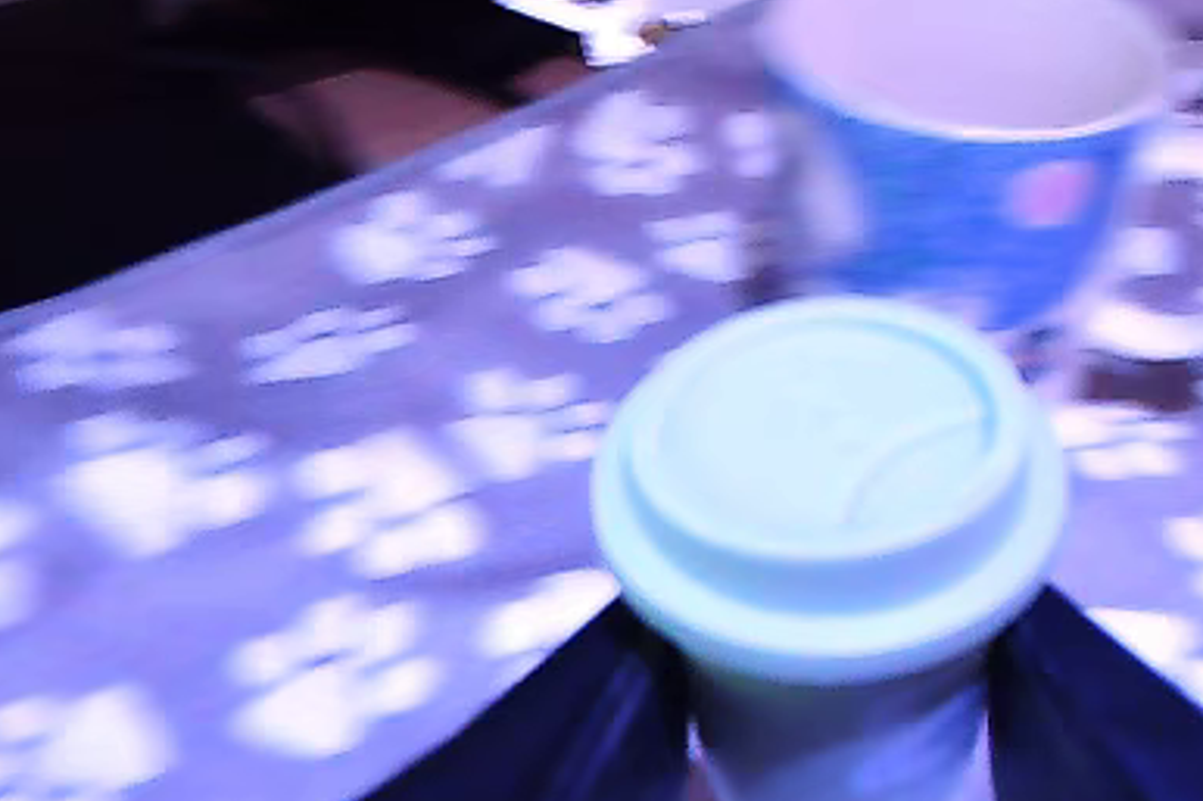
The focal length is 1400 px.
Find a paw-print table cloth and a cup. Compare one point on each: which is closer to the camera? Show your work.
Paw-print table cloth: at (157, 556), depth ≈ 25.0 cm
Cup: at (830, 490), depth ≈ 10.1 cm
Depths: 10.1 < 25.0
Answer: cup
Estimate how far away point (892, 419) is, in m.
0.107
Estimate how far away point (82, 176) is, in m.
0.358
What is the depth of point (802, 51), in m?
0.294
